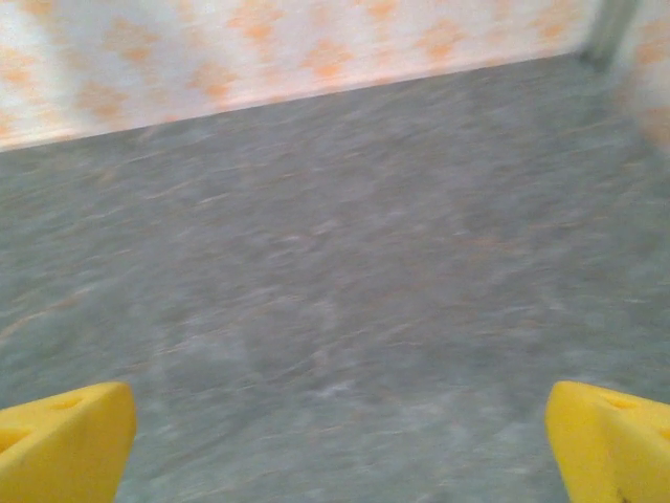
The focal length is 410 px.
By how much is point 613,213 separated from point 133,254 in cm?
46.0

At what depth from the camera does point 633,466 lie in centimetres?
6.8

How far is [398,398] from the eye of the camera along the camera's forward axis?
0.985ft

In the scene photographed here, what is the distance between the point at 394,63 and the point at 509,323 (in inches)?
14.11

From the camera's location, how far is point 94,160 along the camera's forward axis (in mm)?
497

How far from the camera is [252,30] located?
465mm

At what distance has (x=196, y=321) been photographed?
0.36 meters

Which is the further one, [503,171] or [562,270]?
[503,171]

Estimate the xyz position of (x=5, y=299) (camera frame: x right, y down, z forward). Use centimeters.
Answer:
(-32.3, 4.9, 39.2)

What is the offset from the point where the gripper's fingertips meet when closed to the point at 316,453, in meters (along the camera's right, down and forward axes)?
(-0.016, 0.109, 0.192)

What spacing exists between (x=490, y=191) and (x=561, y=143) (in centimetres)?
10.5

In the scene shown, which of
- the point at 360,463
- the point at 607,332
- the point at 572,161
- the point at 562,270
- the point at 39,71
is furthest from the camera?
the point at 39,71

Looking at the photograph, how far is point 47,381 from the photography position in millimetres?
339

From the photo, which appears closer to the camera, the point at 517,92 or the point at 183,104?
the point at 517,92

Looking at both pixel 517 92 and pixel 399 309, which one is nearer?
pixel 399 309

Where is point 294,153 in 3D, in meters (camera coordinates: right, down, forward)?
(-0.051, -0.107, 0.465)

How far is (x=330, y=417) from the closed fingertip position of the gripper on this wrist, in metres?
0.22

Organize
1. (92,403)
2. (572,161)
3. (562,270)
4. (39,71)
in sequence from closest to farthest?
(92,403)
(562,270)
(572,161)
(39,71)

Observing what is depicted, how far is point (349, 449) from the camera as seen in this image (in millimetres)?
285

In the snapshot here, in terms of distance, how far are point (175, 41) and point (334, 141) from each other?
21.5 cm

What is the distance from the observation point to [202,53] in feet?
1.57

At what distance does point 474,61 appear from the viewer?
527mm

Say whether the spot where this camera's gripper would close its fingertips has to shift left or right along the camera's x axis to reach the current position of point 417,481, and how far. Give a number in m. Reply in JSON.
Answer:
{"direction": "right", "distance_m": 0.051}

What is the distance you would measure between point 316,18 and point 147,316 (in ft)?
1.21

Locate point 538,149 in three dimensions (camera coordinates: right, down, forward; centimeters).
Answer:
(20.9, -10.4, 42.7)

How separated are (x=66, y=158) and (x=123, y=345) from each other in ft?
0.96

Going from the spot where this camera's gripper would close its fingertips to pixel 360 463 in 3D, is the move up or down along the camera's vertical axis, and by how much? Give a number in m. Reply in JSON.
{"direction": "down", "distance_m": 0.112}
